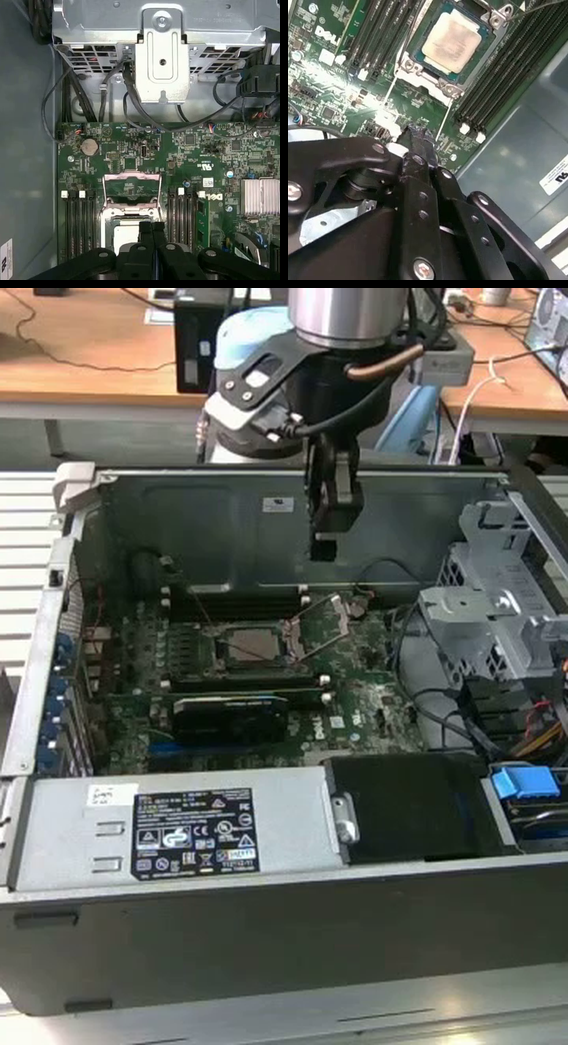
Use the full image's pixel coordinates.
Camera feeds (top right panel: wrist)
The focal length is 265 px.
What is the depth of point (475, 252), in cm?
7.9
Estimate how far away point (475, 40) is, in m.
0.233
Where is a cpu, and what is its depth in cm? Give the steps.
Location: (451, 42)
Opposite edges: (431, 29), (471, 55)
Size in the image = √((471 − 431)² + (55 − 29)²) = 48 px
True size ≈ 4.3 cm
Depth = focal length × true size ÷ size in the image = 265 × 4.3 ÷ 48 = 23.7 cm
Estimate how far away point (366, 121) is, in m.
0.285
